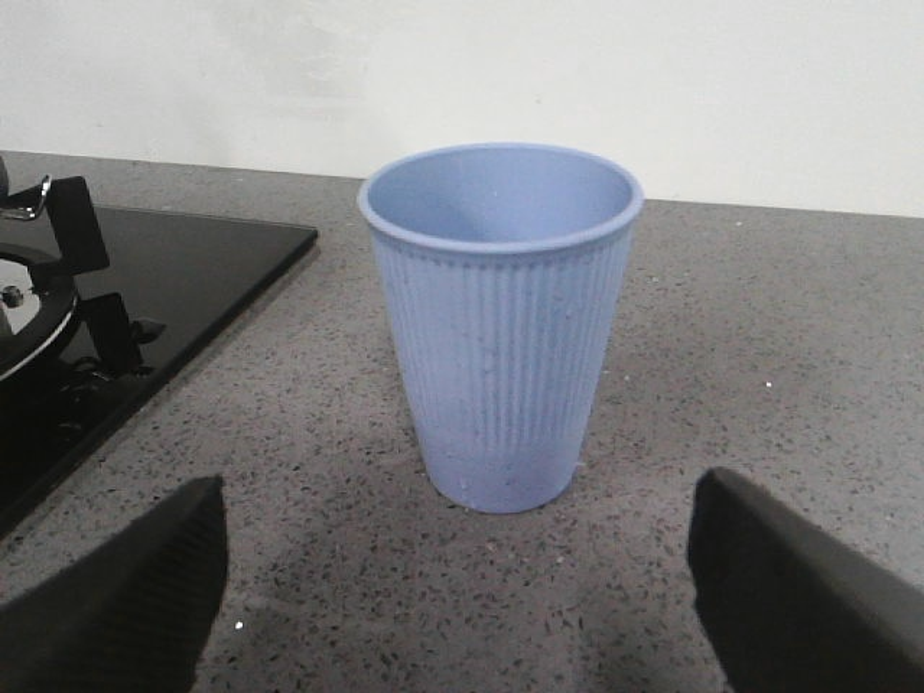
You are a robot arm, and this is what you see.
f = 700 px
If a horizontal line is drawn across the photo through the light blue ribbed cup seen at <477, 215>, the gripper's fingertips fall below it.
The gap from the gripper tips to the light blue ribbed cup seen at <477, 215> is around 13.0 cm.
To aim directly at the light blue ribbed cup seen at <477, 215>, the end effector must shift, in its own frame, up.
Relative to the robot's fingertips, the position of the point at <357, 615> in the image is lower.
